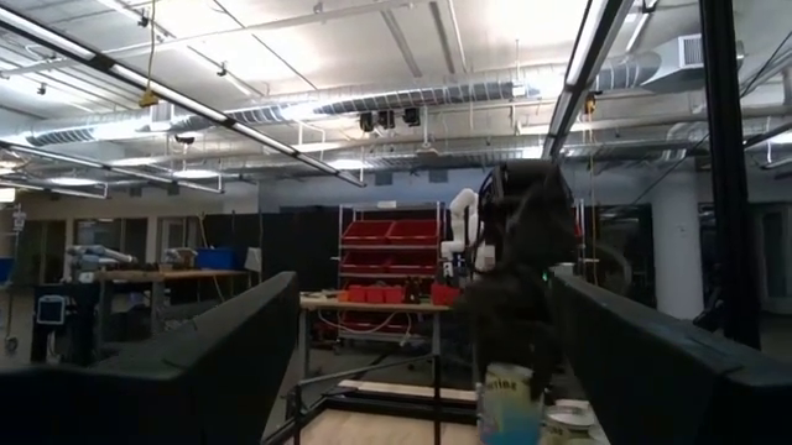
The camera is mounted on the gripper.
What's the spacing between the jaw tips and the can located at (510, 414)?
Approximately 356 mm.
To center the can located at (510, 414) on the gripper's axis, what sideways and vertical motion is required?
102 mm right / 262 mm down.
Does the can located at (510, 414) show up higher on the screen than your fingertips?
No.
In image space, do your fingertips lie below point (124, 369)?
No.
